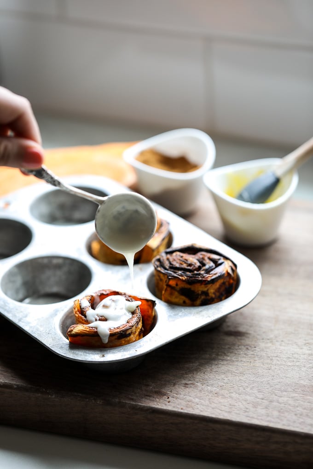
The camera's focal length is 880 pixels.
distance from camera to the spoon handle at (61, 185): 66.5cm.
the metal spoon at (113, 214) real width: 4.0cm.
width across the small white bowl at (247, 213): 7.5cm.
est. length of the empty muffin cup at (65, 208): 7.1cm.
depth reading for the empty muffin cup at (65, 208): 79.8cm.
